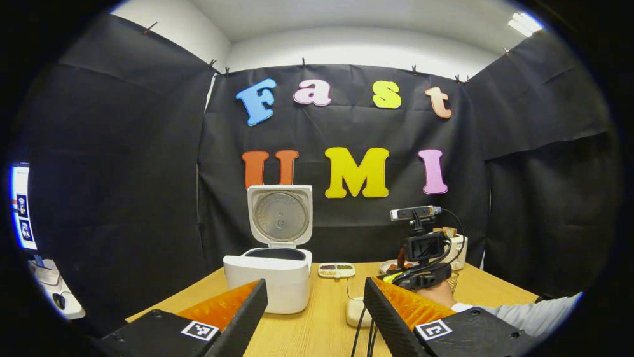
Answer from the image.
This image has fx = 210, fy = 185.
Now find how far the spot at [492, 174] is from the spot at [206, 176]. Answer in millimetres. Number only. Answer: 1605
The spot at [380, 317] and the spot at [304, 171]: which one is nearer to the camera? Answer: spot at [380, 317]
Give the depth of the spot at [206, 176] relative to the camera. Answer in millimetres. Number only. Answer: 993
